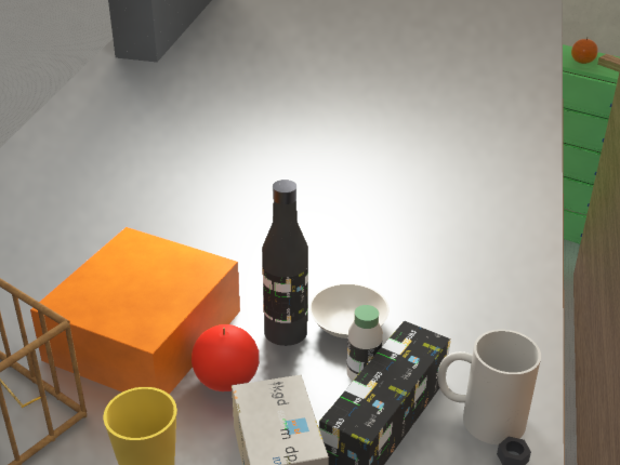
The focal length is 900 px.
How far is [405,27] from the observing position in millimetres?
2092

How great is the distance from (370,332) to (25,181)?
735 millimetres

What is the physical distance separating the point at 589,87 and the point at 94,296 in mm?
1911

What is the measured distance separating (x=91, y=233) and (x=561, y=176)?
2.607 feet

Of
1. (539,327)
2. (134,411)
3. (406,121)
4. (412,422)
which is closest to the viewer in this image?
(134,411)

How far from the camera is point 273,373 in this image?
1.14 metres

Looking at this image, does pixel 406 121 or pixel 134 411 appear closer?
pixel 134 411

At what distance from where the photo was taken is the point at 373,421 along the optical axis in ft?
3.22

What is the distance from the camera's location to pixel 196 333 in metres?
1.14

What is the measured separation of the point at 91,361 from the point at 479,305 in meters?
0.54

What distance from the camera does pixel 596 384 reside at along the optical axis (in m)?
2.03

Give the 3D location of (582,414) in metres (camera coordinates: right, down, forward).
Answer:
(0.663, 0.444, 2.180)

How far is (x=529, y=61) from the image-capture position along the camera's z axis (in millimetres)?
1944

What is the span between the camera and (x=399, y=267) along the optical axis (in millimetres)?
1332

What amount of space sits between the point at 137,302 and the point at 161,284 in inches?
1.71

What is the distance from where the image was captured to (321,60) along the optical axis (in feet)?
6.36

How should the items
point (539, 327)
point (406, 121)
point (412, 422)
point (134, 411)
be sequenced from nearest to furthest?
point (134, 411) < point (412, 422) < point (539, 327) < point (406, 121)

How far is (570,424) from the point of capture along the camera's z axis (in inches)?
89.14

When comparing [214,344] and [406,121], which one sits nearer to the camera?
[214,344]

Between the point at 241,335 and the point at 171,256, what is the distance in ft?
0.57

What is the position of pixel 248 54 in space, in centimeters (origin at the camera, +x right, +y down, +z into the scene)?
(-13.5, -38.8, 195.8)

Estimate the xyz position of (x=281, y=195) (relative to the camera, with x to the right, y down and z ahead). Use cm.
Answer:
(-3.4, -4.5, 107.0)
